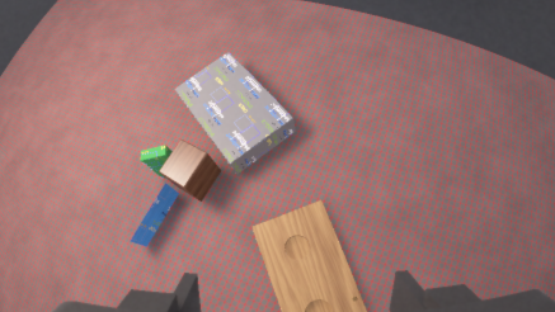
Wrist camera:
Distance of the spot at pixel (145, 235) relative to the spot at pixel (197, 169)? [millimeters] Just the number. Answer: 136
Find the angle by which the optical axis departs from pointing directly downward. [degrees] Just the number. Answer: 25
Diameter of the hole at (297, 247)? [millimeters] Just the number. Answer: 34
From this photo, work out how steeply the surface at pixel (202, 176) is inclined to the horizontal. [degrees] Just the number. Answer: 90
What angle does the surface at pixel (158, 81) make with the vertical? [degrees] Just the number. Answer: 90
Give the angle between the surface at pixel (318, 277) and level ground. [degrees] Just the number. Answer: 0
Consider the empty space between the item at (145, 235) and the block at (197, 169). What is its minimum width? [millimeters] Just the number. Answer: 7
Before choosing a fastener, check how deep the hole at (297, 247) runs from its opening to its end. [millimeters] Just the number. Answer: 6
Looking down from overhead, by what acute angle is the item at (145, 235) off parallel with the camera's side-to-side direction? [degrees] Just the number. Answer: 61
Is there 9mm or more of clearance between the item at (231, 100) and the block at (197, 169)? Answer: Yep
